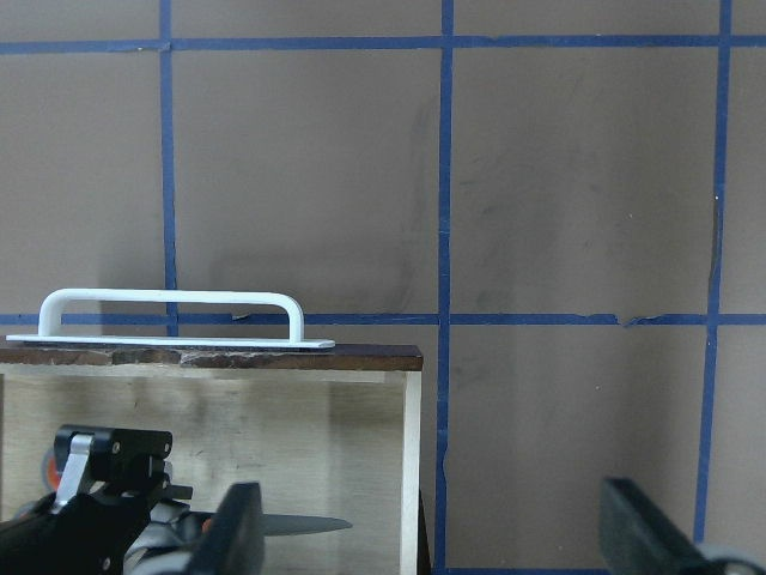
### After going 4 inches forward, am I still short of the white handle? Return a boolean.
true

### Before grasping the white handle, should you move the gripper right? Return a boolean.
false

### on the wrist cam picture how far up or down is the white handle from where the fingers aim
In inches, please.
up 1.1

